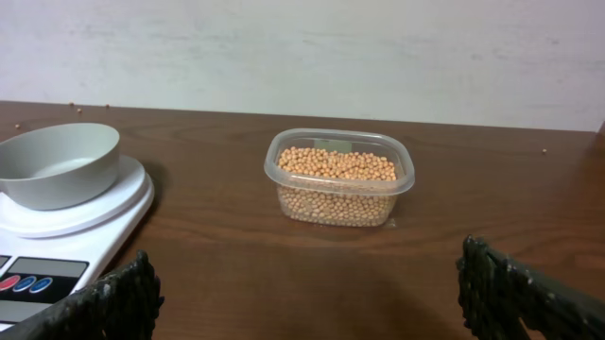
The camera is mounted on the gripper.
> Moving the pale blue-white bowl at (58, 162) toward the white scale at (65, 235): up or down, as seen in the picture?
down
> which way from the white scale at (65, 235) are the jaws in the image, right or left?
right
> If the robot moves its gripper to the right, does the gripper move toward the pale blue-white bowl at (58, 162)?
no
